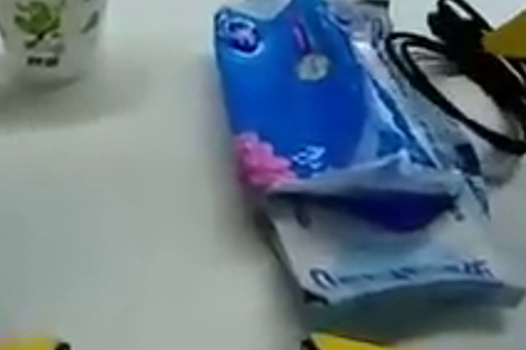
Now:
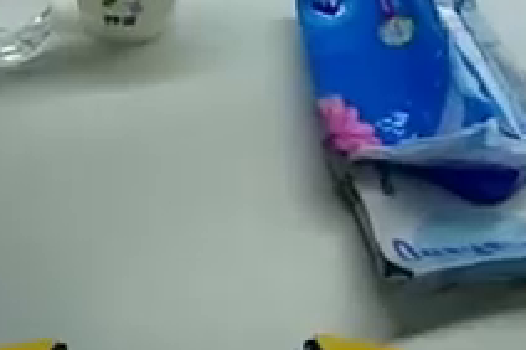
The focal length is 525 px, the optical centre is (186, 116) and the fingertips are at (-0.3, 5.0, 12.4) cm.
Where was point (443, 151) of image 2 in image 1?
[358, 182]
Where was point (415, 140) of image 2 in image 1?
[330, 172]
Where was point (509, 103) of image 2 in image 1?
[426, 133]
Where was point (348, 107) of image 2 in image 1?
[263, 143]
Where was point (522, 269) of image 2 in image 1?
[442, 292]
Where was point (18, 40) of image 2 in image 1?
out of view
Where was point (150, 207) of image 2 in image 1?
[73, 243]
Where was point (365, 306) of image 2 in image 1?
[288, 333]
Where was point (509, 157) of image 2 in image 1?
[425, 185]
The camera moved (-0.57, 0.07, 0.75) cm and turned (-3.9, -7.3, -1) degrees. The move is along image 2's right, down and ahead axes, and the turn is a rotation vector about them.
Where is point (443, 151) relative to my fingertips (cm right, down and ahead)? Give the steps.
Same point in image 1: (358, 182)
Lens distortion: too large to triangulate
Estimated depth: about 18.4 cm
Right of the camera: about 9.9 cm
Down from the camera: about 1.4 cm
From the fingertips = (right, down, depth) - fingertips = (9.9, 1.4, 18.4) - (-0.3, 5.0, 12.4) = (10.2, -3.6, 6.0) cm
If I closed now, would that point be between the fingertips? no
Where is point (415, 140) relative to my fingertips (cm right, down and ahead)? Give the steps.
Same point in image 1: (330, 172)
Lens distortion: too large to triangulate
Estimated depth: about 19.1 cm
Right of the camera: about 8.9 cm
Down from the camera: about 0.9 cm
From the fingertips = (right, down, depth) - fingertips = (8.9, 0.9, 19.1) - (-0.3, 5.0, 12.4) = (9.2, -4.1, 6.7) cm
If I closed now, would that point be between the fingertips? no
